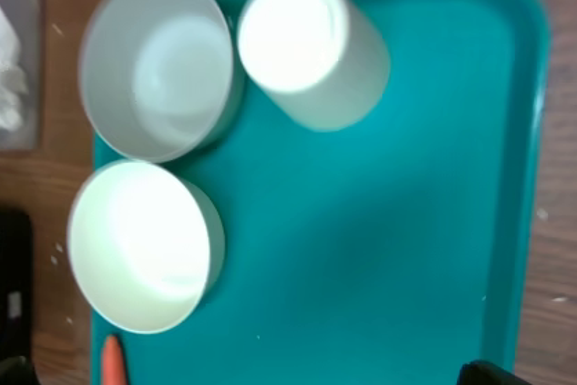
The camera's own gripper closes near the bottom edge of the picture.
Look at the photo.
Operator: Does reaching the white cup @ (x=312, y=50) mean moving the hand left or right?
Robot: right
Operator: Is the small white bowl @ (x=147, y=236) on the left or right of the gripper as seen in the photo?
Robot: left
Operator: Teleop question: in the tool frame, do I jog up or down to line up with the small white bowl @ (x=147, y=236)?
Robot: down
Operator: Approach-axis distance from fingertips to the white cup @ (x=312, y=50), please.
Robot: 153 mm
